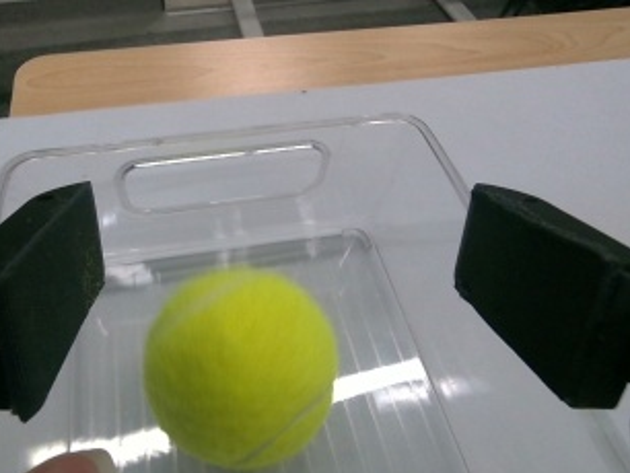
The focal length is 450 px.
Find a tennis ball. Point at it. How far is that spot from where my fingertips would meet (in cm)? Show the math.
Where the fingertips would meet: at (270, 227), depth ~ 10.8 cm
Tennis ball: at (239, 344), depth ~ 13.5 cm
Forward = object depth - fingertip depth = 13.5 - 10.8 = 2.7 cm
Right of the fingertips ~ -0.8 cm
Down from the fingertips ~ 3.4 cm
Straight-line distance = sqrt(forward**2 + right**2 + down**2) = sqrt(2.7**2 + (-0.8)**2 + 3.4**2) = 4.4 cm
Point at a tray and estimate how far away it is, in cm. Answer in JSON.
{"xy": [326, 200], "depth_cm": 22.2}
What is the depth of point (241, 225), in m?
0.230
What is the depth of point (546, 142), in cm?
28.6
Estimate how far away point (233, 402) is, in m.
0.135
